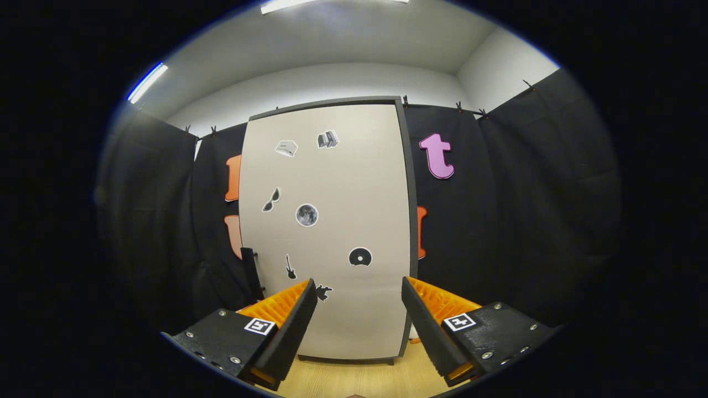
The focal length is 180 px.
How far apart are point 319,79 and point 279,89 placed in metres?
0.358

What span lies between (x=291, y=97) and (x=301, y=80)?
0.237 m

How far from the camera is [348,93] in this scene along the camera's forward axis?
1.104 metres

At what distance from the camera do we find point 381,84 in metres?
1.104

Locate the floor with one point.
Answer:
(359, 378)

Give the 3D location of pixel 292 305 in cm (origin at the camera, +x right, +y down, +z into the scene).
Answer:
(-4.7, 8.1, 10.4)

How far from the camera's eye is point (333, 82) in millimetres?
1112

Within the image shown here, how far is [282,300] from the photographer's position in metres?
0.106

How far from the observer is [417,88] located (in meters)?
1.097

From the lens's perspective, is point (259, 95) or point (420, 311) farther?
point (259, 95)

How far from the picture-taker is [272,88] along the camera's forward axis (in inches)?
43.50

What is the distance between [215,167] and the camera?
32.32 inches

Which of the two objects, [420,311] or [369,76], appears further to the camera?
[369,76]

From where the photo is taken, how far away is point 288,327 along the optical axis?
75 millimetres

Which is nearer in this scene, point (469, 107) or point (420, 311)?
point (420, 311)

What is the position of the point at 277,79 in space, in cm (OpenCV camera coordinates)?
(-72.8, -130.5, 110.9)

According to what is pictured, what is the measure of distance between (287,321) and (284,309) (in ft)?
0.055

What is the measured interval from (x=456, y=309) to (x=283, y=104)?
1.549m

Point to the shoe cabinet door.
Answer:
(332, 232)
